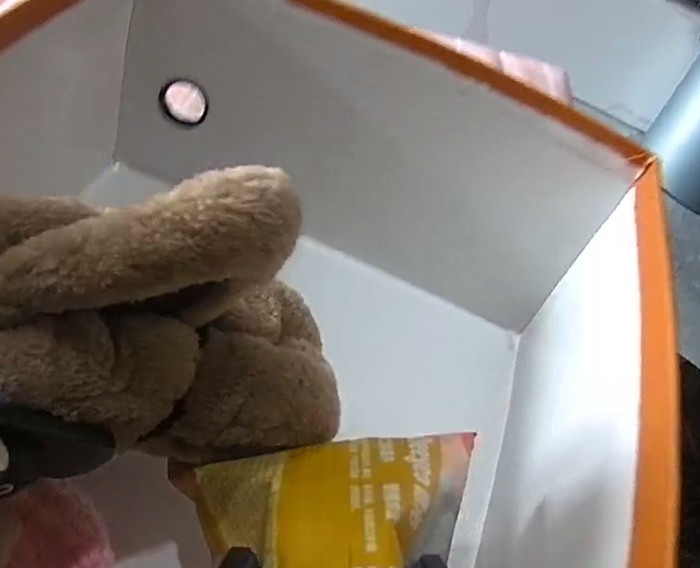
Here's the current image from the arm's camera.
What's the 3D distance the surface at (34, 31) to the surface at (678, 31)? Write numbers in words.
one hundred forty-five centimetres

Quick one: depth of the surface at (360, 517)? Write numbers in words.
thirteen centimetres

Find the depth of the surface at (503, 292). Write numbers in words.
thirty-one centimetres

